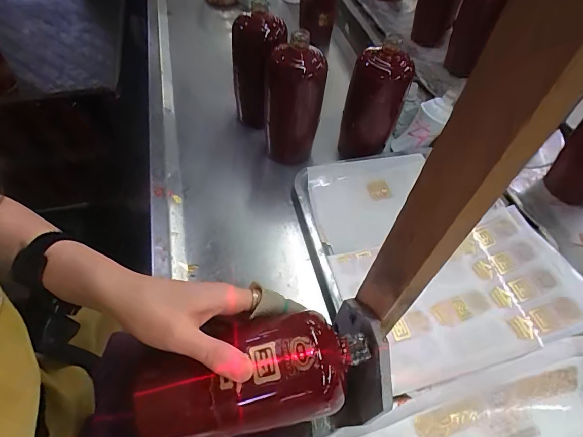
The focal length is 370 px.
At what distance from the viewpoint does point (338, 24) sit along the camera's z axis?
0.876 meters

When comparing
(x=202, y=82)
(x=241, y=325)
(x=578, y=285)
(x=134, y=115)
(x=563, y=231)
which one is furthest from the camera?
(x=134, y=115)

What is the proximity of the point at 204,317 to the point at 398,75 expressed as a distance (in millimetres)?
405

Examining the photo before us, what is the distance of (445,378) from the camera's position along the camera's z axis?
0.388m

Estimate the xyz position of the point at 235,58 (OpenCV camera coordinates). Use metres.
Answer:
(-0.083, -0.238, 0.547)

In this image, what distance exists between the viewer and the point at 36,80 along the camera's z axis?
95.5cm

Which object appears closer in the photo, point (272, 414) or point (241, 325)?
point (272, 414)

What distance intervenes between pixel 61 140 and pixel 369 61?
90.6 cm

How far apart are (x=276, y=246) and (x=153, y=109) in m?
0.360

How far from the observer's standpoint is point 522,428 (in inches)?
14.53

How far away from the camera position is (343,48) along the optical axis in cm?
86.5

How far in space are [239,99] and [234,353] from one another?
1.455 feet

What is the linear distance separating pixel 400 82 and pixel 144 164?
2.483ft

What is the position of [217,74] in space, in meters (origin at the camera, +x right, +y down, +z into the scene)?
(-0.162, -0.317, 0.808)

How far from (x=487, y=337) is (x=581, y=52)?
0.375 metres

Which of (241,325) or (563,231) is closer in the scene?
(241,325)

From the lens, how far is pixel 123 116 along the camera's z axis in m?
1.001

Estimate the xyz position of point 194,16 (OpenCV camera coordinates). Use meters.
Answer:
(-0.235, -0.491, 0.894)

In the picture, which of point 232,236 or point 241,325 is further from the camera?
point 232,236

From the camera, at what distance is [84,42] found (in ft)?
3.542

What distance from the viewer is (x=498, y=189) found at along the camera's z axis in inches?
7.27

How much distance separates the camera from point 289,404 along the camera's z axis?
28.2 cm

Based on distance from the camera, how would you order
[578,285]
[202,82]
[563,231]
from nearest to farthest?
[578,285] < [563,231] < [202,82]
